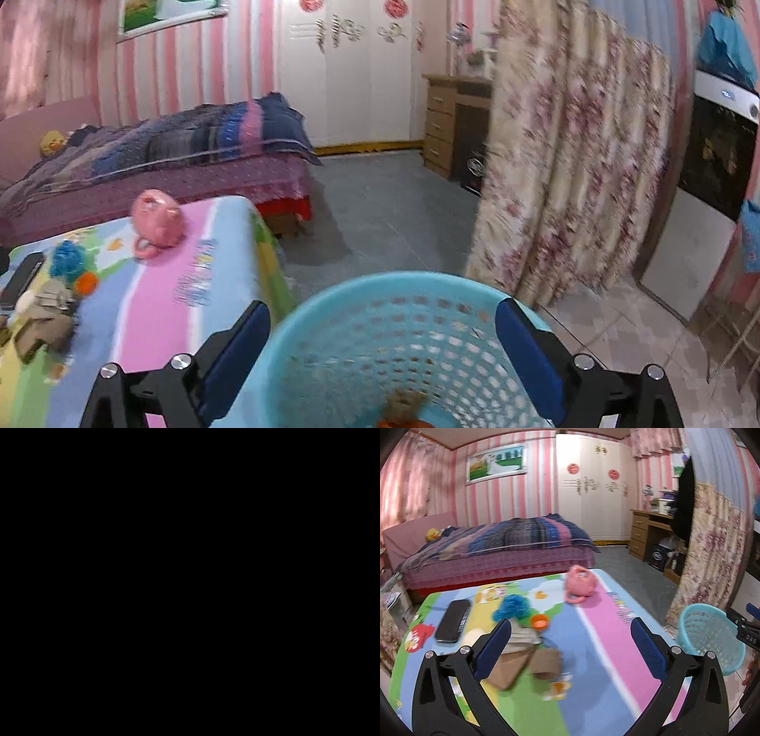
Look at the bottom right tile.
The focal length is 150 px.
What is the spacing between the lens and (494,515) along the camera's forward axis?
2493mm

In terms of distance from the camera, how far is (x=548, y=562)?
1112 millimetres

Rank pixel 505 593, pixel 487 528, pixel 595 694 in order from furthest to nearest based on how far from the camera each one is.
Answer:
pixel 487 528, pixel 505 593, pixel 595 694

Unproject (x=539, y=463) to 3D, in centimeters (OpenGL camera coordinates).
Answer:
(-60.8, 229.2, -219.7)

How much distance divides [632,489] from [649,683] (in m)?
3.020

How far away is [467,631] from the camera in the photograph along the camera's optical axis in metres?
0.272

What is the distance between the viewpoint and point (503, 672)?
19.6 centimetres

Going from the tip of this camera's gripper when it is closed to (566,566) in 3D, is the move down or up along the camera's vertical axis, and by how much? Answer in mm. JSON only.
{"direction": "up", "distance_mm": 130}

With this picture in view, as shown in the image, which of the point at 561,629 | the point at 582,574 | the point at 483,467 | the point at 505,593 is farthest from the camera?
the point at 483,467

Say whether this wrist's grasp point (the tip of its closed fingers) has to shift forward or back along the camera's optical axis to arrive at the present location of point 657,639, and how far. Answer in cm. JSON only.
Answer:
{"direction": "back", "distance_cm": 5.7}

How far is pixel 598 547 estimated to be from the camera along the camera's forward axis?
8.257ft

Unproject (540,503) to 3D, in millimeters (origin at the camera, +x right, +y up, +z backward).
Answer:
(-590, 1504, -2625)

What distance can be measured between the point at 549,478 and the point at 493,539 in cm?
219.8

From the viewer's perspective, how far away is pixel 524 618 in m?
0.324

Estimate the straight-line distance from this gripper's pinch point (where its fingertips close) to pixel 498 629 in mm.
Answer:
65

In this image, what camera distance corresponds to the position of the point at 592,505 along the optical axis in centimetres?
228.0

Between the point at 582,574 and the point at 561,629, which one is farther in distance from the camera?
the point at 582,574

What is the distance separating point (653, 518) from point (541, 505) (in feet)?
6.838

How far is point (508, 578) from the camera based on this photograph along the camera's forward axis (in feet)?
3.583

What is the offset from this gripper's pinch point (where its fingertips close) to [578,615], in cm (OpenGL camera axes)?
(2.0, -5.1, -20.4)

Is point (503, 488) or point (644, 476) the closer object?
point (644, 476)

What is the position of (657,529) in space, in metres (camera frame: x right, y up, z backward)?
(1.235, 0.692, -1.719)

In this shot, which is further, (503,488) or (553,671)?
(503,488)

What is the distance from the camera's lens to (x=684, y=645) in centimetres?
21.6

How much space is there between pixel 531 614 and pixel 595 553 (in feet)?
6.634

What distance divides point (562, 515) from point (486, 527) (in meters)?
1.231

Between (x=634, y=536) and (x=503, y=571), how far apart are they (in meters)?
1.905
